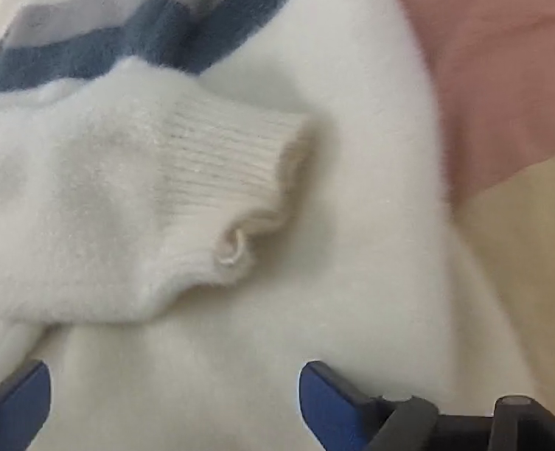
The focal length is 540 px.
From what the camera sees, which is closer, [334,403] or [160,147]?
[334,403]

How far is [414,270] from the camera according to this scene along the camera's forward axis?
0.157 metres

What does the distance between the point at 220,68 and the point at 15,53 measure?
0.580 feet

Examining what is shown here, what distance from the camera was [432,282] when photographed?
0.508ft

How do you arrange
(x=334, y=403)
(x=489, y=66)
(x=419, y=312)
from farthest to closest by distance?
(x=489, y=66), (x=419, y=312), (x=334, y=403)

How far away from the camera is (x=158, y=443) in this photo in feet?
0.634

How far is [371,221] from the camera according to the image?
0.563 ft

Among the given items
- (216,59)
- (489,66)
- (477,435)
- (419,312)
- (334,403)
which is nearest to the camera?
(477,435)

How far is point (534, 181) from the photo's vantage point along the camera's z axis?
187 millimetres

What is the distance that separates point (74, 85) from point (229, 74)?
0.327 ft

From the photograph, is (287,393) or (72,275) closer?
(287,393)

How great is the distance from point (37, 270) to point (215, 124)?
109 mm

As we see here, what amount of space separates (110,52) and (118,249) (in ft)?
0.365

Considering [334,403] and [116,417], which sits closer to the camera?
[334,403]

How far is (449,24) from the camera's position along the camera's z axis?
223 millimetres

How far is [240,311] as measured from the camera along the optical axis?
198 millimetres

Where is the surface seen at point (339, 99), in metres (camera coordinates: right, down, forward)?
(0.023, -0.046, 0.195)

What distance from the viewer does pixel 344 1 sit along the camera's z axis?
0.672ft

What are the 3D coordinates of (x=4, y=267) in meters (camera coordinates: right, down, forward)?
(-0.132, 0.021, 0.242)

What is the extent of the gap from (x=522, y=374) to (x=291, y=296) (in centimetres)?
8.4

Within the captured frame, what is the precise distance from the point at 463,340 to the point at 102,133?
0.166 metres

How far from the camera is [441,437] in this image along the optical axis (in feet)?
0.284

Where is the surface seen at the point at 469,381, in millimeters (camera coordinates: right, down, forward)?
(64, 49, 166)
